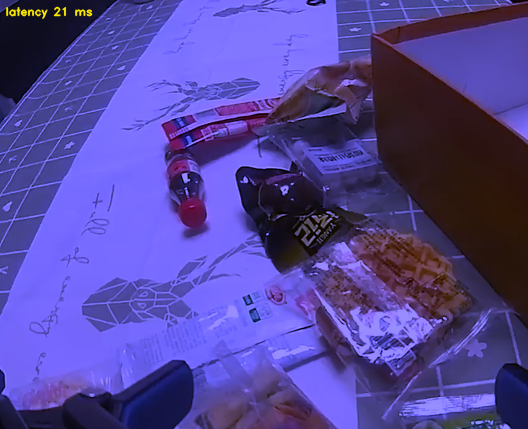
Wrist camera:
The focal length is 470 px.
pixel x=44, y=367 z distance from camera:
31.2 centimeters
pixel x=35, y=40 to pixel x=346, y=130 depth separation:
43.3 centimeters
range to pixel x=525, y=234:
22.4 centimeters
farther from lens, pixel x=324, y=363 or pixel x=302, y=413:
Pixel x=324, y=363
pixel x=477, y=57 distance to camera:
34.8 centimeters
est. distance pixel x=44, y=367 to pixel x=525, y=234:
33.6 centimeters
